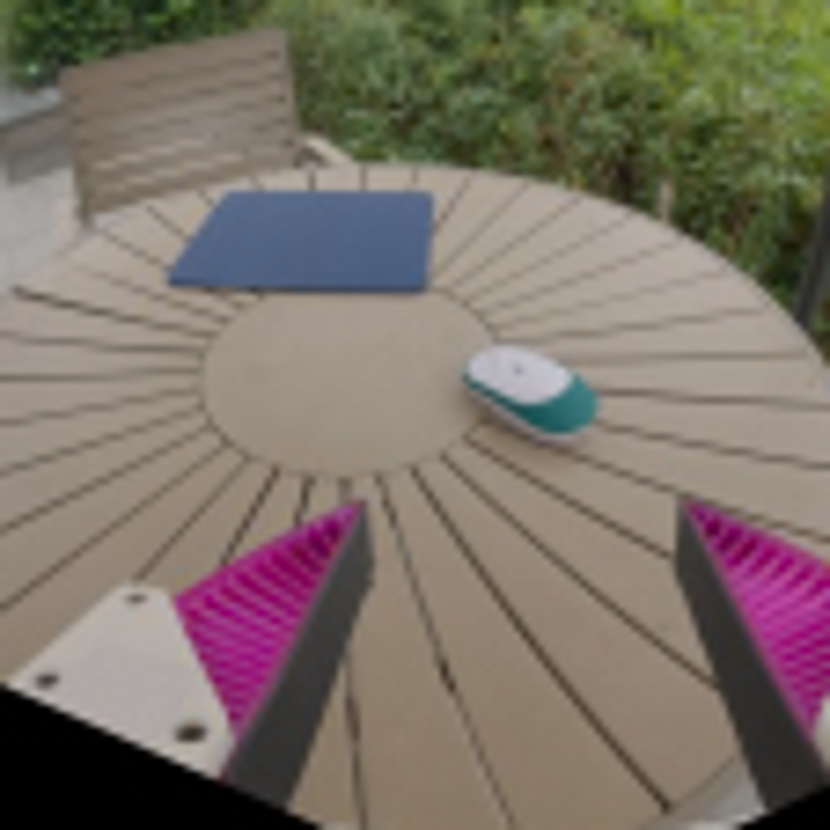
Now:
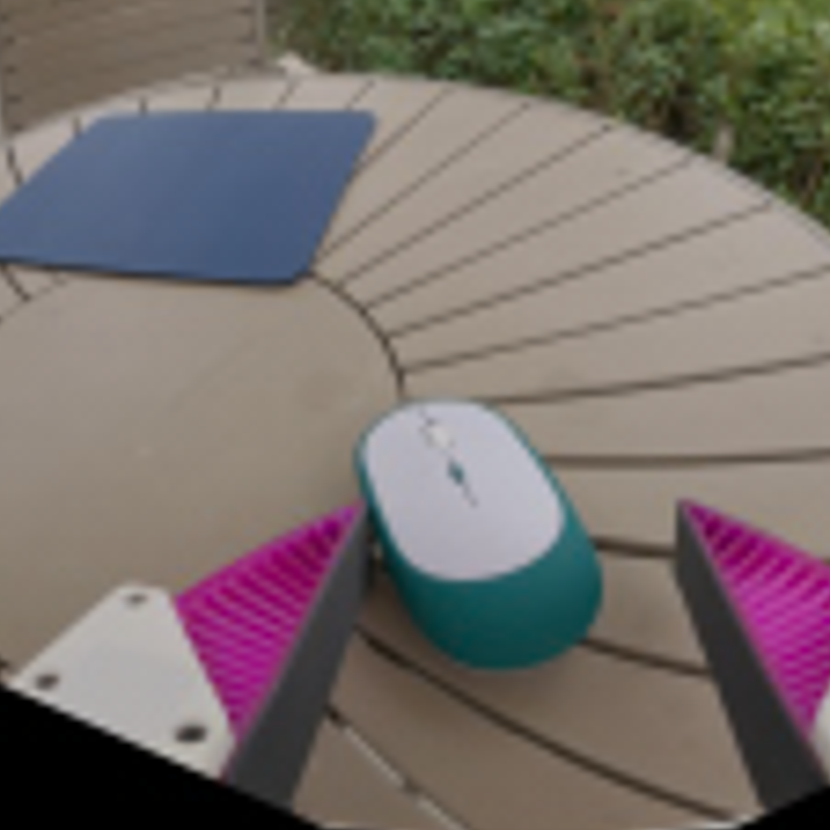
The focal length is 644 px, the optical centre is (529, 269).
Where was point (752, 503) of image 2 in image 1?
[670, 377]
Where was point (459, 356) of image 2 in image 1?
[519, 322]
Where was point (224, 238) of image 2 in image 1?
[368, 270]
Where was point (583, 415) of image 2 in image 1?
[585, 344]
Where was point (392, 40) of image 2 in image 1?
[371, 113]
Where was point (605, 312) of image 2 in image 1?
[590, 300]
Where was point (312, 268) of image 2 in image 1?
[426, 285]
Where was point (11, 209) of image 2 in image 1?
[194, 252]
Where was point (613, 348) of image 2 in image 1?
[596, 316]
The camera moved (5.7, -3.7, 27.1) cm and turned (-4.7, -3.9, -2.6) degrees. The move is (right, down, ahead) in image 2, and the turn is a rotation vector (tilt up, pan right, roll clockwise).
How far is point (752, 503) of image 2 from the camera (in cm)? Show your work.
Same point in image 1: (670, 377)
Lens distortion: too large to triangulate
Depth by eye ≈ 21.9 cm
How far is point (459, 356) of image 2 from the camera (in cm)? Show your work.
Same point in image 1: (519, 322)
Lens distortion: small
Without the rotation = (519, 322) rotated by (4.7, 3.9, 2.6) degrees = (562, 270)
Shift in x = 562 - 459 = 103 px
Pixels from centre = 562 - 529 = 33 px
Depth = (focal length × move right - pixels from centre × move ahead) / shift = (644 × 5.7 - 33 × 27.1) / 103 = (3670.8 - 894.3) / 103 = 2776.5 / 103 = 27.0 cm
